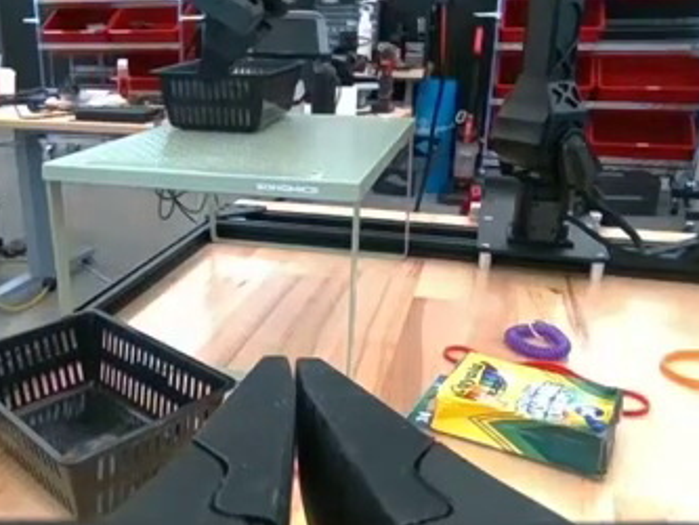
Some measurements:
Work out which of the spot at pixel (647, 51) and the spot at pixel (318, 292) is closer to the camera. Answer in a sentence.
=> The spot at pixel (318, 292) is the nearer one.
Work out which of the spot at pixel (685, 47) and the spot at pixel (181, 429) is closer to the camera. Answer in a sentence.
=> The spot at pixel (181, 429) is the nearer one.
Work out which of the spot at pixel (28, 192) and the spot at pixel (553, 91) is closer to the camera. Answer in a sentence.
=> The spot at pixel (553, 91) is the nearer one.
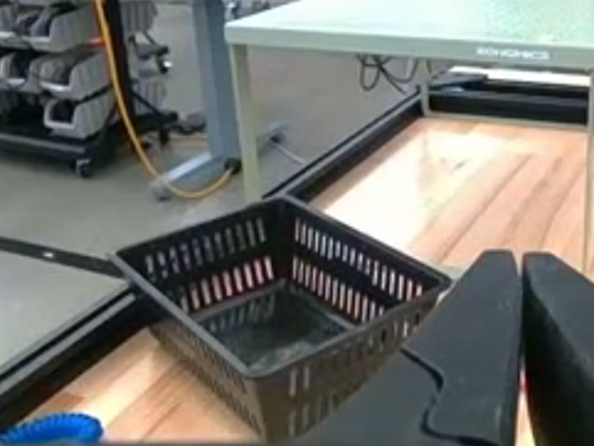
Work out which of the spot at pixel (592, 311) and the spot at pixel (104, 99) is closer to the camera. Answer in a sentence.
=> The spot at pixel (592, 311) is the nearer one.
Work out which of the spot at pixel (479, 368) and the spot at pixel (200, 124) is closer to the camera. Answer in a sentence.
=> The spot at pixel (479, 368) is the nearer one.
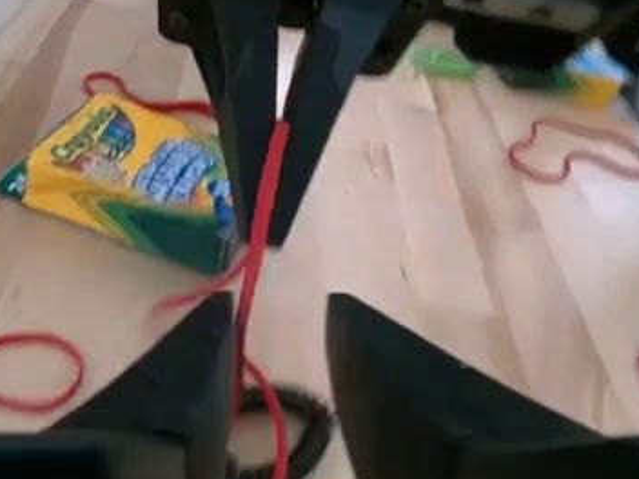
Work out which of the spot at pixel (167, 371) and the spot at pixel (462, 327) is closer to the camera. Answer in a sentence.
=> The spot at pixel (167, 371) is the nearer one.
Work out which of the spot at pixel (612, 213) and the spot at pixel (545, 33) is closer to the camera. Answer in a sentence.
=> The spot at pixel (545, 33) is the nearer one.
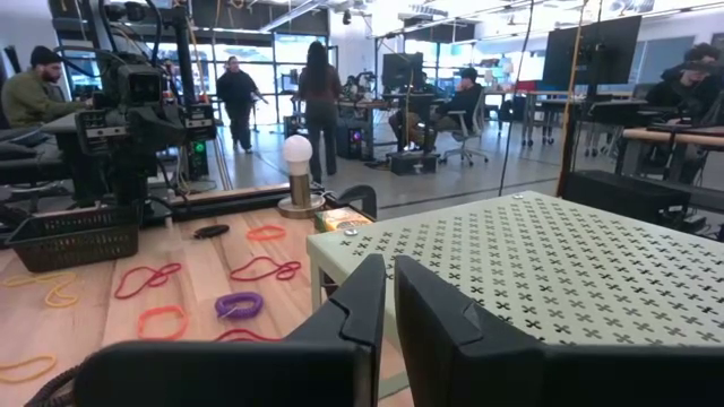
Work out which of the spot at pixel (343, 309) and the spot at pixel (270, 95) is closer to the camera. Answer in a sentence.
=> The spot at pixel (343, 309) is the nearer one.
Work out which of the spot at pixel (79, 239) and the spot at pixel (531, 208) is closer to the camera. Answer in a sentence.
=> The spot at pixel (531, 208) is the nearer one.
